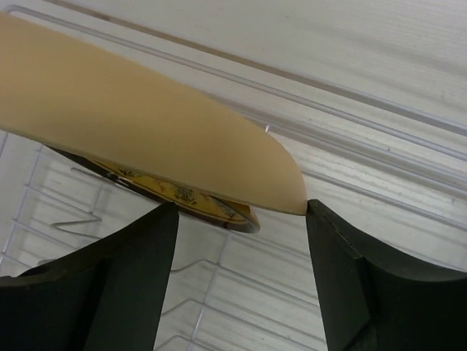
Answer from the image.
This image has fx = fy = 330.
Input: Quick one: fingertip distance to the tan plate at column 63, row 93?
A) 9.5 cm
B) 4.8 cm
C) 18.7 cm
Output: A
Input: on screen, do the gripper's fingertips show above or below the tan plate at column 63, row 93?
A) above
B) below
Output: B
